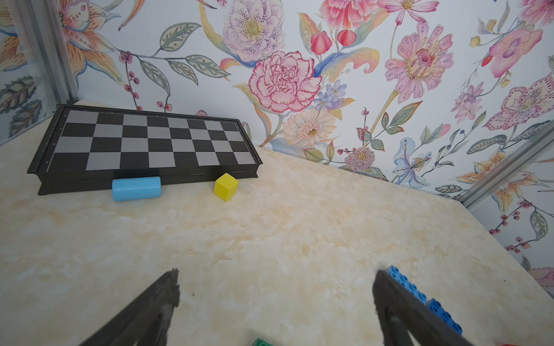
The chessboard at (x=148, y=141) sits 13.2 inches from the camera.
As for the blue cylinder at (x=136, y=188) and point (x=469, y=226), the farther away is point (x=469, y=226).
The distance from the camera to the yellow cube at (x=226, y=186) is 13.1 inches.
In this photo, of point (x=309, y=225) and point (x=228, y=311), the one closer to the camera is point (x=228, y=311).
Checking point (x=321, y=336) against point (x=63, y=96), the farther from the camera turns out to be point (x=63, y=96).
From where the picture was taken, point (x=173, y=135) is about 14.5 inches away.
